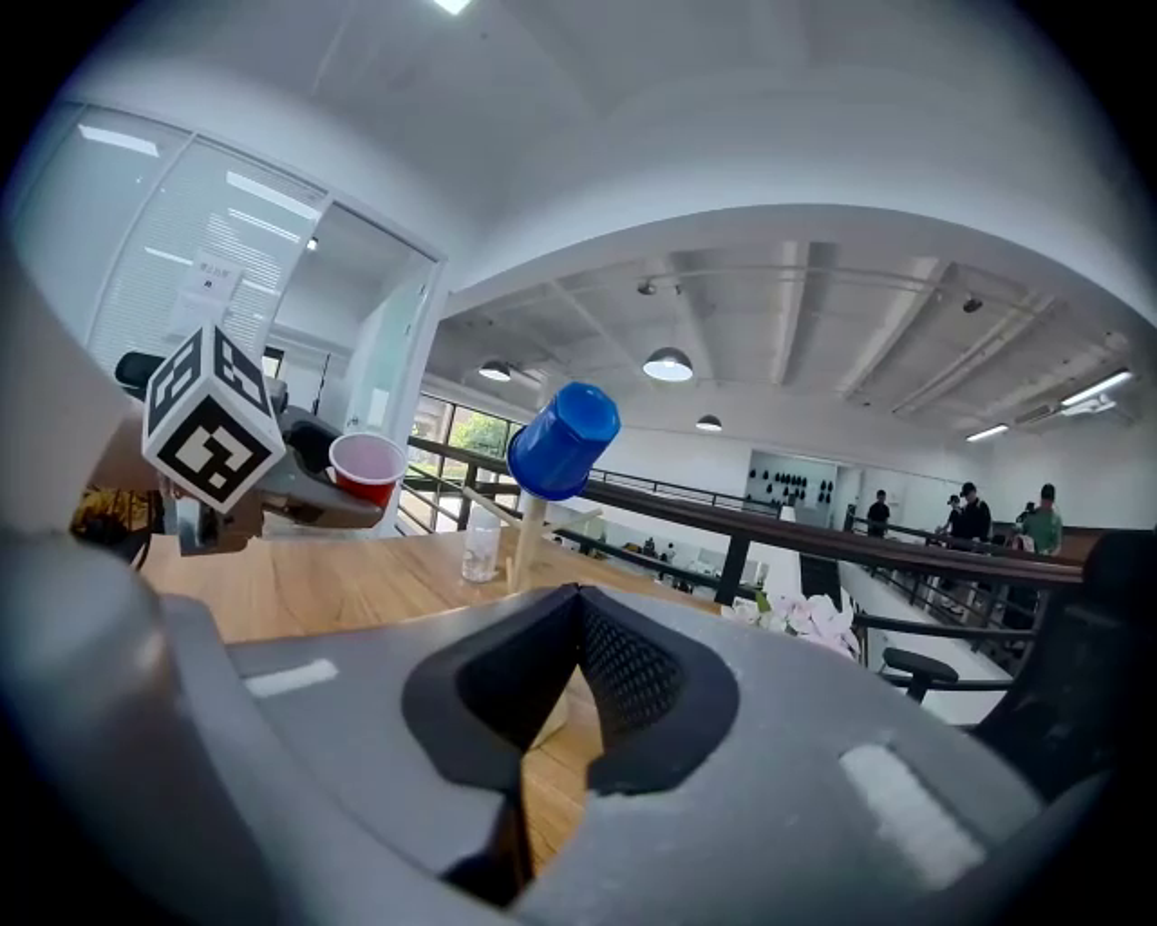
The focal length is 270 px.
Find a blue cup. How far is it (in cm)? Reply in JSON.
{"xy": [564, 442], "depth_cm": 16.5}
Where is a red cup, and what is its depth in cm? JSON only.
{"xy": [367, 469], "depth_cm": 23.5}
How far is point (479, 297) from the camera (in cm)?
184.0
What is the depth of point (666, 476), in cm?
659.3
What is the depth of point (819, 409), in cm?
471.8
